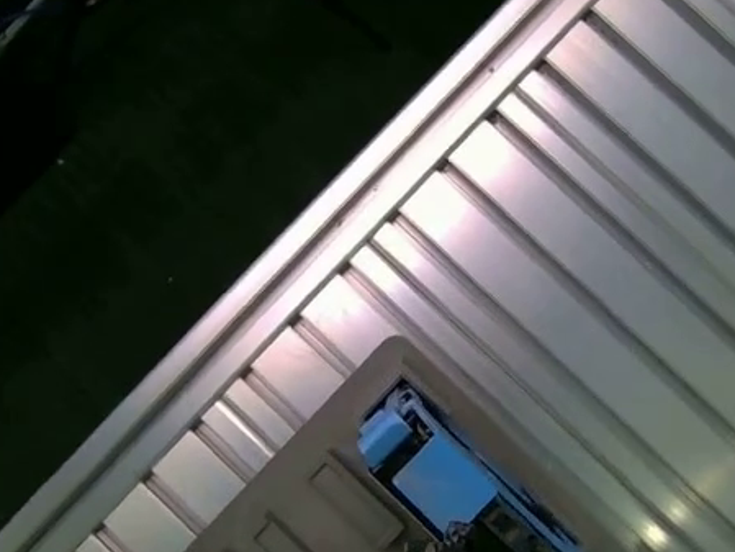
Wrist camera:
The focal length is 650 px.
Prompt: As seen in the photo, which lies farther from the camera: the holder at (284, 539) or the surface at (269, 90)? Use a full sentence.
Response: Of the holder at (284, 539) and the surface at (269, 90), the one with the larger depth is the surface at (269, 90).

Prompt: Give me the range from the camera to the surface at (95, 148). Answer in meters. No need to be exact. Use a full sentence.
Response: The surface at (95, 148) appears at a camera distance of 1.22 m.

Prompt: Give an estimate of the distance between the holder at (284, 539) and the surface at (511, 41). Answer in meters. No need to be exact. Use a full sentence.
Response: The surface at (511, 41) lies at a distance from the holder at (284, 539) of about 0.30 m.

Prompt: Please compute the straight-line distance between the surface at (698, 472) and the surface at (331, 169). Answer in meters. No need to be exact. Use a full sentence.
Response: The distance from the surface at (698, 472) to the surface at (331, 169) is 0.93 m.

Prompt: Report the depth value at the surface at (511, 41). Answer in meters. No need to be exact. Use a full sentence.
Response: The surface at (511, 41) appears at a camera distance of 0.37 m.

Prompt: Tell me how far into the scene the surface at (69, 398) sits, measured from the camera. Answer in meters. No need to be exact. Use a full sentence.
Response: Seen from the camera, the surface at (69, 398) lies at a depth of 1.18 m.

